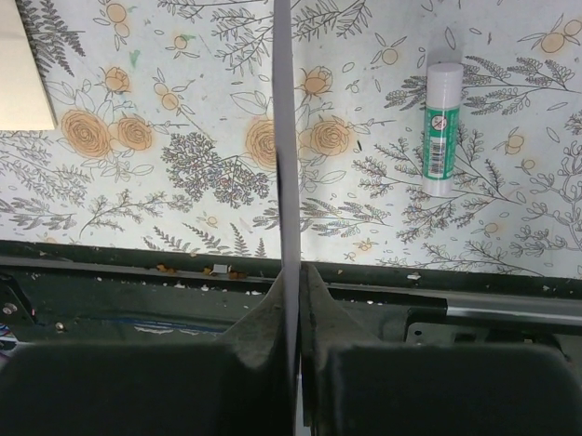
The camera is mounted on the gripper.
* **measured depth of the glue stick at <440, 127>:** 9.5 inches
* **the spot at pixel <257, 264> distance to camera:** 14.5 inches
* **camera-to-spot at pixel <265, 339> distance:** 3.1 inches
